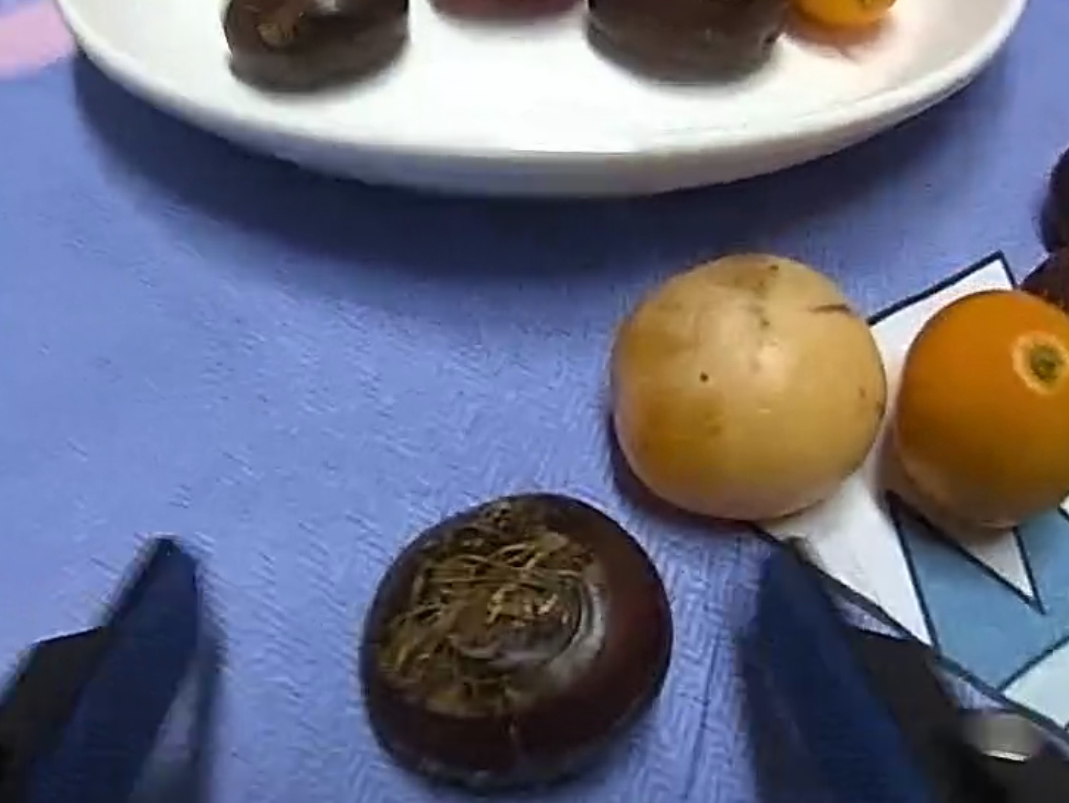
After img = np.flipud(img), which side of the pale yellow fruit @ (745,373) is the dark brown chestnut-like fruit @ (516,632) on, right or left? Left
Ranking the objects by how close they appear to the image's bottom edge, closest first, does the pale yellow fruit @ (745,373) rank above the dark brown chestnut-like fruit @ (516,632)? No
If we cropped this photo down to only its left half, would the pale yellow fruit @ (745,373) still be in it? No
